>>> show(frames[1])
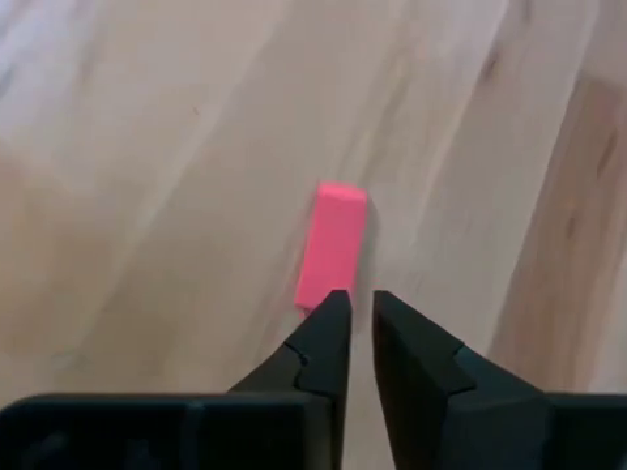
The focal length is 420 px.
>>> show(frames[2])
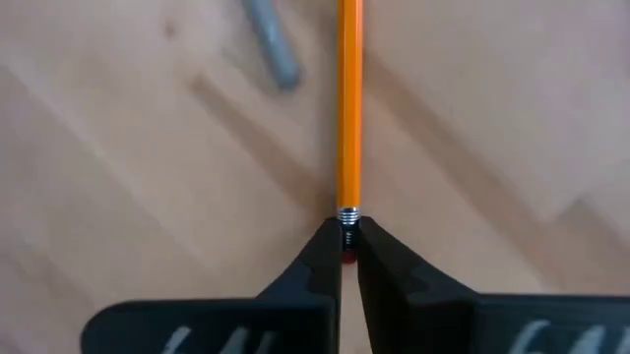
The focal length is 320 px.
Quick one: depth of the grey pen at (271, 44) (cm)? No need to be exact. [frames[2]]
About 10 centimeters.
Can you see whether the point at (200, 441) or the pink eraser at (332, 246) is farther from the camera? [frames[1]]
I'd go with the pink eraser at (332, 246).
